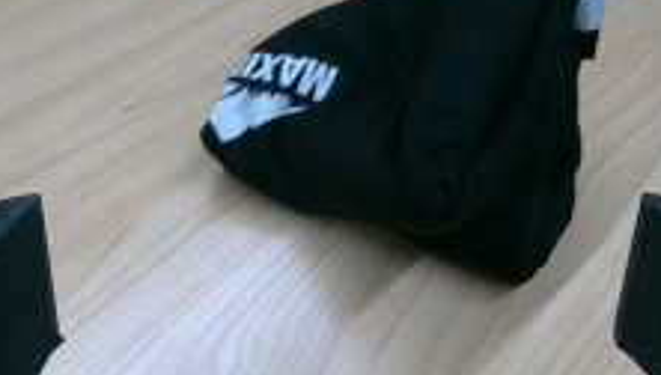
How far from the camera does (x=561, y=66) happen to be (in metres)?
0.230

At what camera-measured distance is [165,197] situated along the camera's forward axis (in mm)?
283

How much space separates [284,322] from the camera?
0.797ft

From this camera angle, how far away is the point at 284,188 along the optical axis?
0.878 feet

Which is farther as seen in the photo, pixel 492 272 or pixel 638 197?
pixel 638 197

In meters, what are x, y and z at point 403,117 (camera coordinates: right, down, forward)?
(0.024, -0.023, 0.221)

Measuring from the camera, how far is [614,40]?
0.374 m

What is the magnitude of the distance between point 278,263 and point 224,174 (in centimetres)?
5.6

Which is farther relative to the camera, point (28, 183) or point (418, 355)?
point (28, 183)

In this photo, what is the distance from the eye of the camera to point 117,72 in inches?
13.37

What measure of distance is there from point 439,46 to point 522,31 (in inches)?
1.11

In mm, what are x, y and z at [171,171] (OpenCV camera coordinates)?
(-73, -7, 293)

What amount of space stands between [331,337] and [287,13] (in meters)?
0.213

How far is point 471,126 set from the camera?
0.211 m

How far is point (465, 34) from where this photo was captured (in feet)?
0.746

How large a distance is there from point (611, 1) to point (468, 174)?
24.9cm

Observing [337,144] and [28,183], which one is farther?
[28,183]

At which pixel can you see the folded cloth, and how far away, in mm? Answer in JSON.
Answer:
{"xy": [427, 111], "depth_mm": 212}
